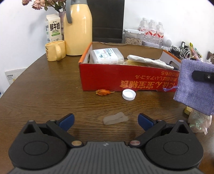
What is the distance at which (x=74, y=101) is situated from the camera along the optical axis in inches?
8.18

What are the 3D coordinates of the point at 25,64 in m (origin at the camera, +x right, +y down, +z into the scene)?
(-0.759, -0.230, 0.680)

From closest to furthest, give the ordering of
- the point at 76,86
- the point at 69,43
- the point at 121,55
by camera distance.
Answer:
the point at 76,86 < the point at 121,55 < the point at 69,43

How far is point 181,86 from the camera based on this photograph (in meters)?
0.158

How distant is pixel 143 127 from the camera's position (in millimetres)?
117

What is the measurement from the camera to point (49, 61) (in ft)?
1.287

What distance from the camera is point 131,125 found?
0.167 meters

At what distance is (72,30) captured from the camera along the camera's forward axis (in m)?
0.361

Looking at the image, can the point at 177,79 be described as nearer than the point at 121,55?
Yes

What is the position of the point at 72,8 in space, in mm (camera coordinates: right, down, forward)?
(-146, -349, 307)

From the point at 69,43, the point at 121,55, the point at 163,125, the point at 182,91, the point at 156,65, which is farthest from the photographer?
the point at 69,43

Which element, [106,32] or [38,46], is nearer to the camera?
[106,32]

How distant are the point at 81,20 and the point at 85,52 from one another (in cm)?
22.9

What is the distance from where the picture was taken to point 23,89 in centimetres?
23.2

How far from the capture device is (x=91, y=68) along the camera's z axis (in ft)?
0.641

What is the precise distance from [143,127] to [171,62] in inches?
13.59

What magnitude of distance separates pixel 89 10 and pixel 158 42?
1.678ft

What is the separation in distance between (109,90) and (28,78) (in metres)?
0.297

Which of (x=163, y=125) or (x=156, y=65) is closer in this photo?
(x=163, y=125)

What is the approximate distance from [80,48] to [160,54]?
37.3 cm

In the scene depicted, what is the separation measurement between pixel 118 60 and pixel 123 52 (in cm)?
16.7

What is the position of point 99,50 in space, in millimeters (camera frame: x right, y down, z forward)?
(-20, -110, 271)

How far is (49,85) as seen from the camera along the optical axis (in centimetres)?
25.1
